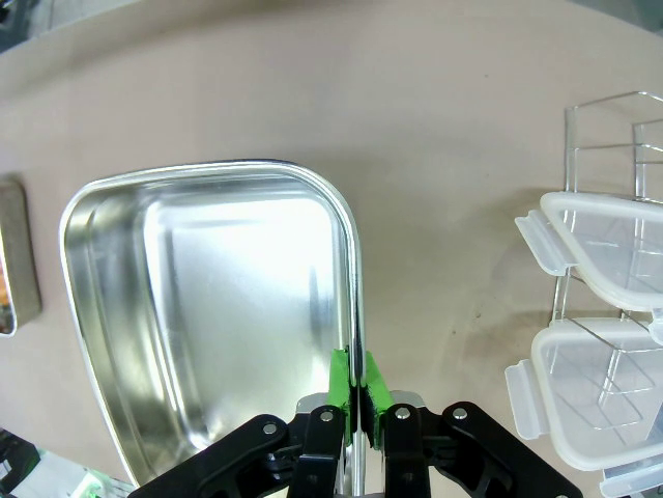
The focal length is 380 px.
From this vantage point, how far off is the spot at (454, 375), in m? Reply in plain English. Relative to the camera, the spot at (454, 375) sits at a depth of 0.329 m.
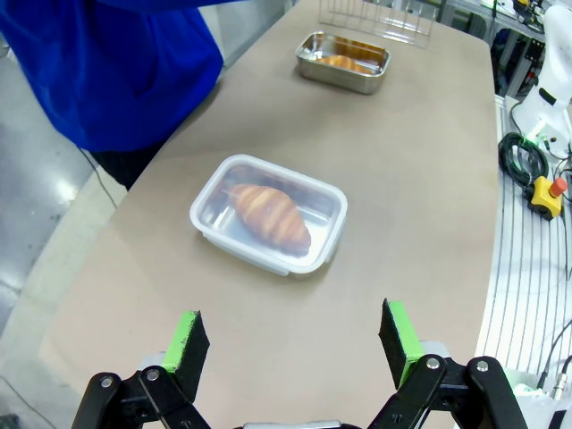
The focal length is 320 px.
From this vantage point, how far off is the spot at (38, 407), in m? Reply in plain English. Relative to the camera, the spot at (38, 407) sits at a depth of 1.029 m.
